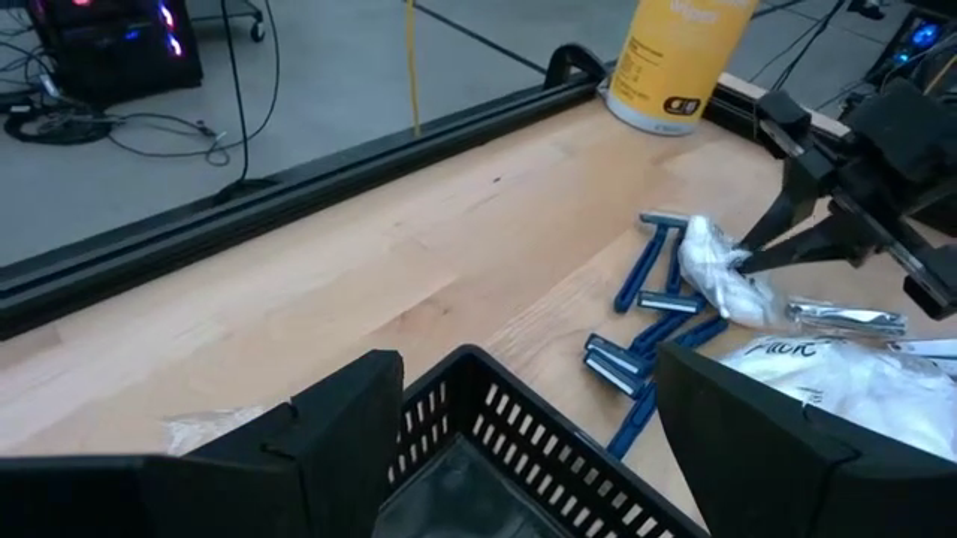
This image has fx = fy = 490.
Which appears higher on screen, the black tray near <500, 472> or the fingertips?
the fingertips
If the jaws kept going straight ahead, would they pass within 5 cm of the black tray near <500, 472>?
no
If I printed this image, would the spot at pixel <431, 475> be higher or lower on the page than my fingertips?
lower
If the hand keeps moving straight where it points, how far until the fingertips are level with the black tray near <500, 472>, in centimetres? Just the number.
8.9
